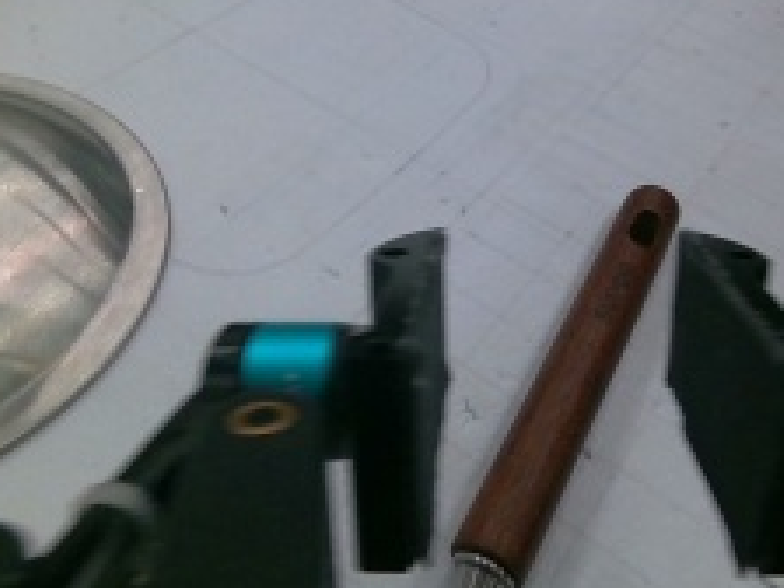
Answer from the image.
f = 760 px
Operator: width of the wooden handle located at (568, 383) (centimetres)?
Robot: 1.6 cm
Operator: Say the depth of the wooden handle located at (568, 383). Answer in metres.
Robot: 0.185 m
